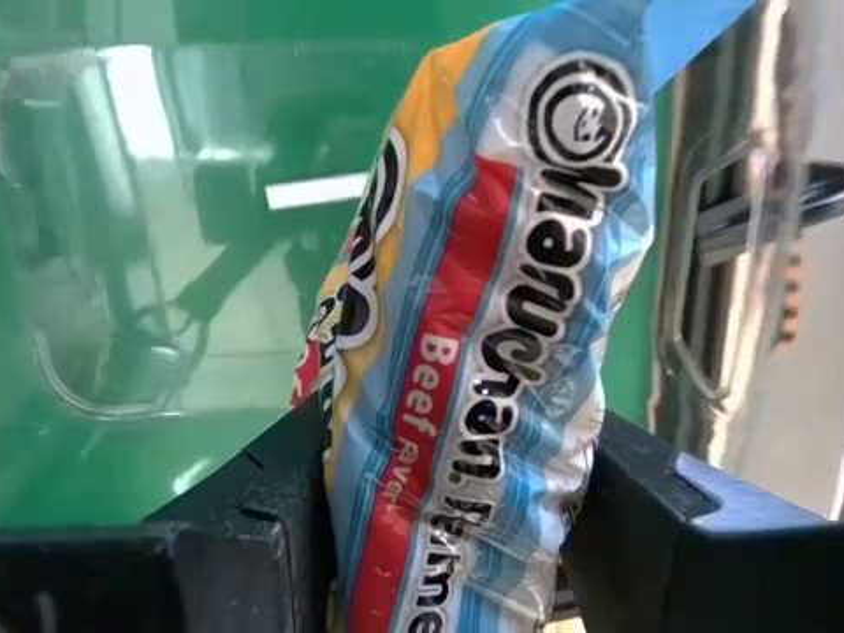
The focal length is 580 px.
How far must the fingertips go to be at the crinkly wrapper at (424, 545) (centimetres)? 4 centimetres
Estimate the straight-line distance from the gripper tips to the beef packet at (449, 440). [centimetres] 4 centimetres
